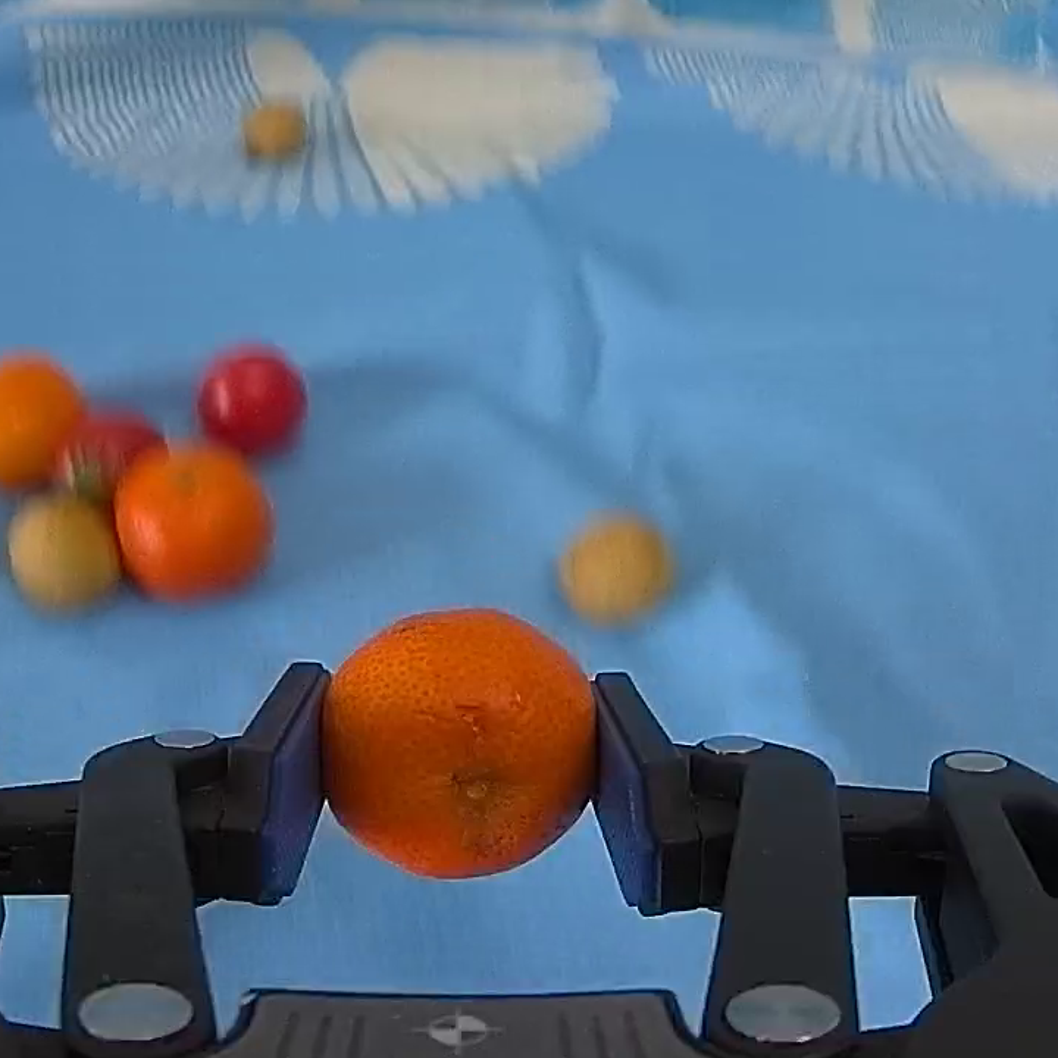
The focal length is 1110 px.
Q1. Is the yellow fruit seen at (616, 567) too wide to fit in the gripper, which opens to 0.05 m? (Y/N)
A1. N

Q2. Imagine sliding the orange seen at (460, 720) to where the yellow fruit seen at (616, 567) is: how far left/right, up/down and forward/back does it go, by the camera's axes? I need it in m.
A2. 0.035 m to the right, then 0.001 m up, then 0.129 m forward

